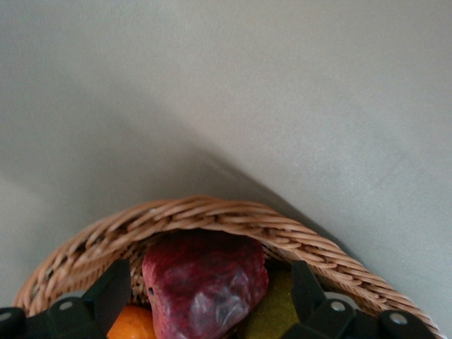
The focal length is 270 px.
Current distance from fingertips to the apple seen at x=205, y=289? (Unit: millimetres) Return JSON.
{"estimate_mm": 10}

